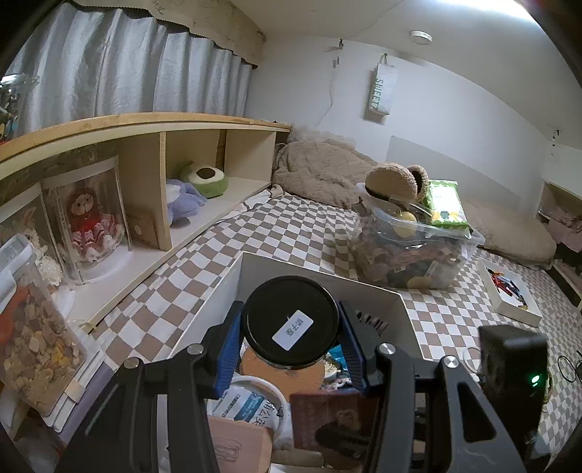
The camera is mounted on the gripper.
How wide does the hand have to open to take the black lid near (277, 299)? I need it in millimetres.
About 47mm, judging by the image.

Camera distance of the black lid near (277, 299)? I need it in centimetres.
About 11.2cm.

